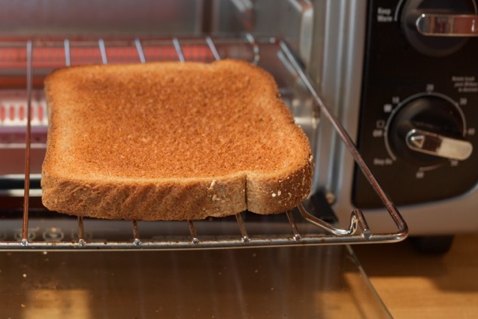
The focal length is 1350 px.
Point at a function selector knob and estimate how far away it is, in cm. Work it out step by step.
Position in the image: (428, 132)
Endpoints: (388, 125), (472, 145)
Size in the image = sqrt((472 - 388)**2 + (145 - 125)**2) = 86 px
True size ~ 3.8 cm
Distance from the camera = focal length * true size / size in the image = 1350 * 3.8 / 86 = 59.7 cm
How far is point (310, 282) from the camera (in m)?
0.603
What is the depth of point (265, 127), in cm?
59.8
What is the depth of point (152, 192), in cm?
53.8
